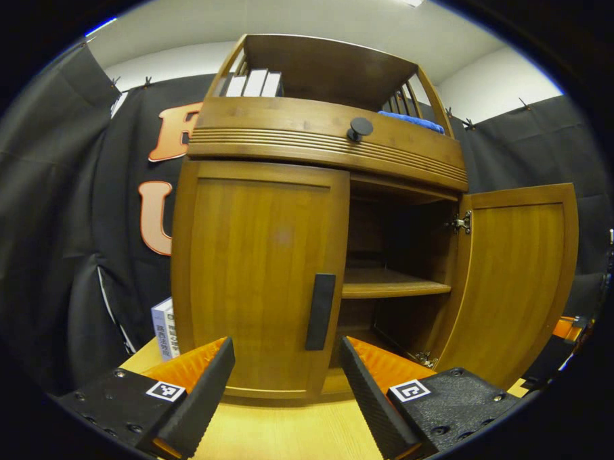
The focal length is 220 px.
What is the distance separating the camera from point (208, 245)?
31.3 cm

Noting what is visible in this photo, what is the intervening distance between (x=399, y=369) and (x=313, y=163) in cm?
33.5

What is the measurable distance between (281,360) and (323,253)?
0.243 metres

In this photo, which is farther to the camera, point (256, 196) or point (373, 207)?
point (373, 207)

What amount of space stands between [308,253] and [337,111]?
303 millimetres

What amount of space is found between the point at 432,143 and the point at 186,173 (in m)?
0.487

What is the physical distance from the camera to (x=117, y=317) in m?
0.611

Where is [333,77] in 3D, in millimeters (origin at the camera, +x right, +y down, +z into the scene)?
(120, -673, 639)

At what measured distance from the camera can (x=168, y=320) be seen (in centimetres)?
39.8

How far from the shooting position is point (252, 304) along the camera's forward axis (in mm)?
325

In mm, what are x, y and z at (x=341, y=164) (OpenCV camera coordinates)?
(59, -125, 343)

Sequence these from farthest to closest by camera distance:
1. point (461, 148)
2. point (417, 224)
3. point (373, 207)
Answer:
point (373, 207)
point (417, 224)
point (461, 148)

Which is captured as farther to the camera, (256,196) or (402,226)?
(402,226)

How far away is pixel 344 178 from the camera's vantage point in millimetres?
350

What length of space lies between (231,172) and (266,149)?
7.1 centimetres

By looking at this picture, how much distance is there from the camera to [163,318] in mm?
395

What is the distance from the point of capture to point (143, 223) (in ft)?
2.205

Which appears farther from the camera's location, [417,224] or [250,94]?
[417,224]

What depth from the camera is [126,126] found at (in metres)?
0.624

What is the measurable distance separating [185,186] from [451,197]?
0.520 metres

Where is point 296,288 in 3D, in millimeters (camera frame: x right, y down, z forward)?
(-17, 108, 339)

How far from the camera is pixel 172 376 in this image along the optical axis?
7.0cm

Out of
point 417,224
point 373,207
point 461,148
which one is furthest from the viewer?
point 373,207
